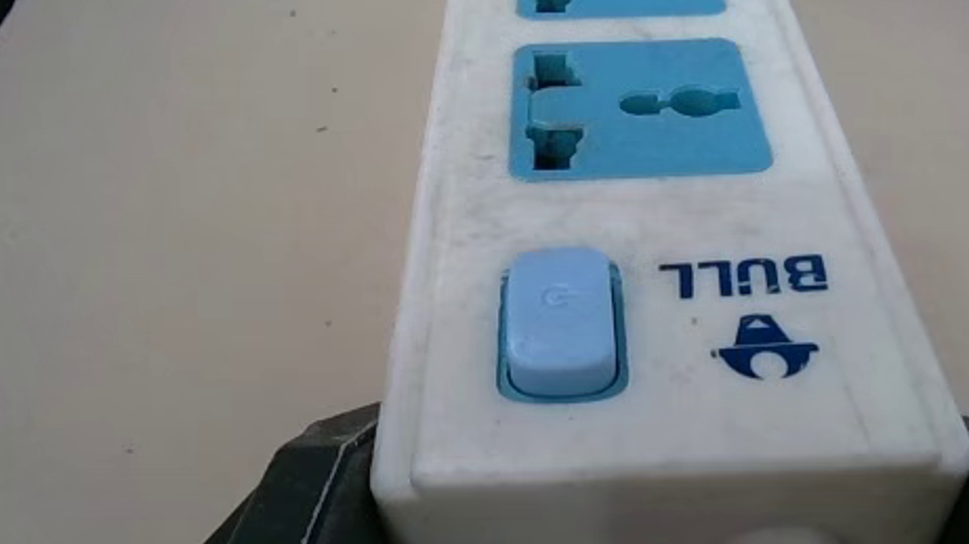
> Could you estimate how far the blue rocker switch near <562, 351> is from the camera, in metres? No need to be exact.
approx. 0.08 m
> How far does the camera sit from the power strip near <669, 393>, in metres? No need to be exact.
approx. 0.08 m
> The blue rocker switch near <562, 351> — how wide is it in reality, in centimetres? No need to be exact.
approx. 1 cm
